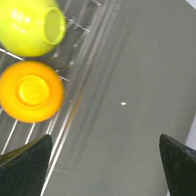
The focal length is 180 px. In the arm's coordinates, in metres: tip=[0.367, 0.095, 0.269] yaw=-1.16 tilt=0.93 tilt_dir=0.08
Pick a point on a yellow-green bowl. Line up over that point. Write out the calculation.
Yellow-green bowl: pixel (26, 27)
Where the gripper would land: (57, 120)
Error right in the image ≈ -0.059 m
Error up in the image ≈ 0.134 m
Image right, in the arm's axes = (cos(yaw), sin(yaw)) = (cos(-1.16), sin(-1.16)) = (0.399, -0.917)
Image up, in the arm's axes = (-sin(yaw), cos(yaw)) = (0.917, 0.399)
Move = error right · image right + error up · image up = -0.059 · (0.399, -0.917) + 0.134 · (0.917, 0.399) = (0.099, 0.108) m
Target = tip + move = (0.367, 0.095) + (0.099, 0.108) = (0.466, 0.203) m
Distance to move = √(0.099² + 0.108²) = 0.147 m
Lined up to begin with (within 0.02 m)? 0.147 ≥ 0.02, so no
